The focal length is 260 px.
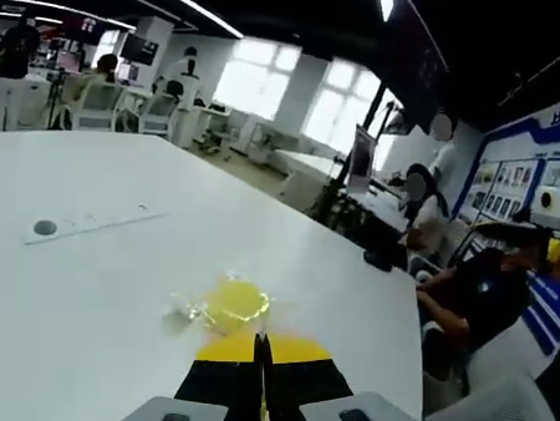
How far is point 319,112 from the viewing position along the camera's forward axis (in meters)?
4.833

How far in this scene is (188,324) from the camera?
0.281m

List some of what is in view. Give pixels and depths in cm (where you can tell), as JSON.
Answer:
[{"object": "white counter", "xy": [8, 310]}, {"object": "round yellow silicone block", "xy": [235, 303], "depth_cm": 30.0}]

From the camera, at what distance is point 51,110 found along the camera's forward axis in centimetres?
211.6

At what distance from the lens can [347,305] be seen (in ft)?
1.517

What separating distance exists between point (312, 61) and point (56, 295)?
5.568 meters

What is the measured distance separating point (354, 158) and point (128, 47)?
3334 millimetres

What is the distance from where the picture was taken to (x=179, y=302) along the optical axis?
0.309 m

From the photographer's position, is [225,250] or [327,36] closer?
[225,250]

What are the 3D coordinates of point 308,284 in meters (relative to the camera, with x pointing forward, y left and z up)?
(0.479, -0.053, -0.138)

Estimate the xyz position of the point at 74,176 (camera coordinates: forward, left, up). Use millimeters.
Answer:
(450, 454, 77)

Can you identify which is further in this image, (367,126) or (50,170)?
(367,126)

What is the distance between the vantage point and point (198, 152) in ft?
14.351

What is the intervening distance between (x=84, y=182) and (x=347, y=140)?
4.765m

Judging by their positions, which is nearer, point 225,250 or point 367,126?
point 225,250

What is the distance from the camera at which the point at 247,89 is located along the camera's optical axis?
5227 millimetres

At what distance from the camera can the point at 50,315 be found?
18.2 centimetres

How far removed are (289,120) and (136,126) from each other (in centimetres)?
319.4
